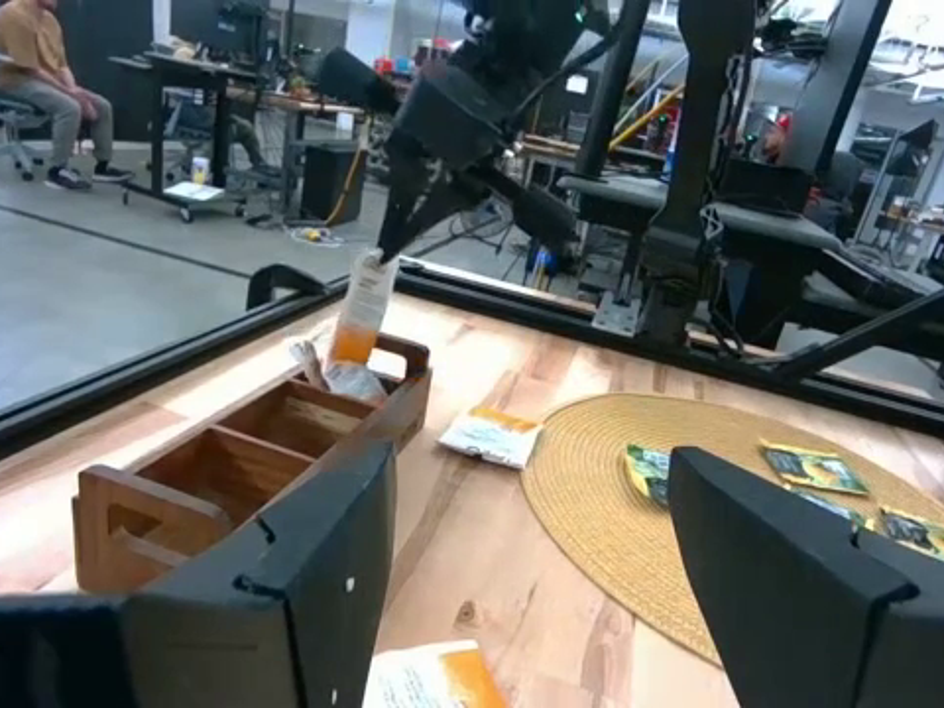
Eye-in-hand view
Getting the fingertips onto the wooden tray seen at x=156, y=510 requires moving 6.3in left, 4.3in down and 5.9in forward.
